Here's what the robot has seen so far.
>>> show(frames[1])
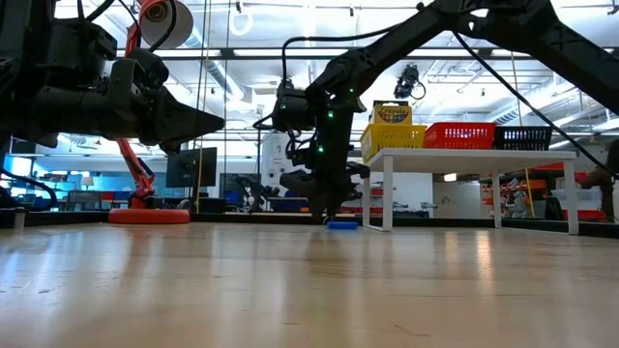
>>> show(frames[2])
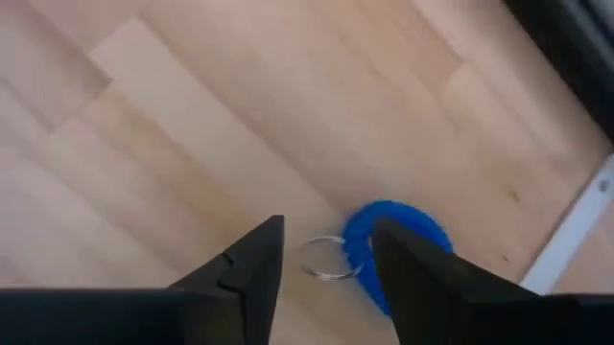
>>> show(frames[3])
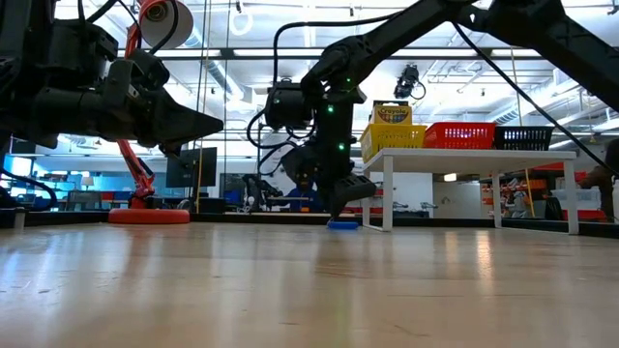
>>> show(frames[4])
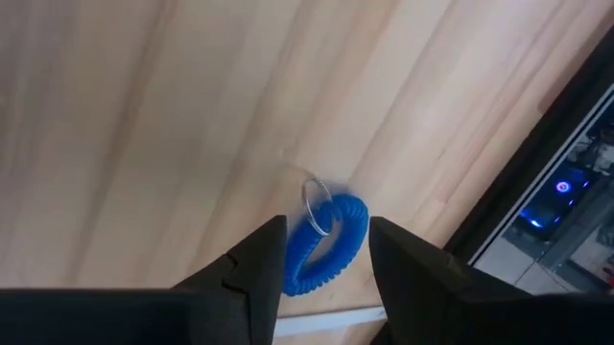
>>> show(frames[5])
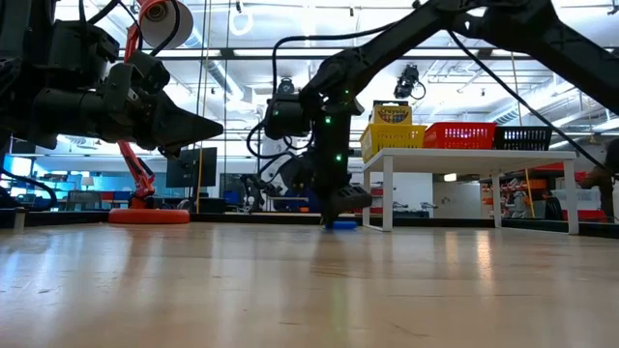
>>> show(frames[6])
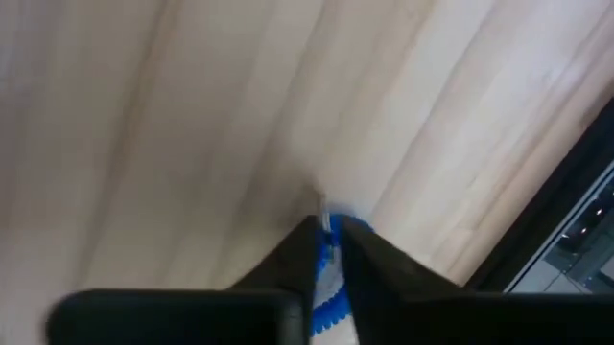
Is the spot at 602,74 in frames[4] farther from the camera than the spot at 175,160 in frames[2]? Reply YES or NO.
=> YES.
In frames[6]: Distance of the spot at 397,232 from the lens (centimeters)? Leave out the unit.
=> 14.3
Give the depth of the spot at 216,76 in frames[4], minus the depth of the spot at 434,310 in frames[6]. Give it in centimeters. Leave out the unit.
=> 4.6
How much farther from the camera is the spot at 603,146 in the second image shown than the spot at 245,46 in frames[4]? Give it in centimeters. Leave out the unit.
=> 7.3
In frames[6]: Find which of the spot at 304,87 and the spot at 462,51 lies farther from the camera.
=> spot at 462,51
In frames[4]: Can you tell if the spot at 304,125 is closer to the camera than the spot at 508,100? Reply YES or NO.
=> YES.
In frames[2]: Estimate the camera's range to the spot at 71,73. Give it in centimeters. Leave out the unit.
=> 10.7
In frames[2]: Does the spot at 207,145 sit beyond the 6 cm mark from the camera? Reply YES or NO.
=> YES.
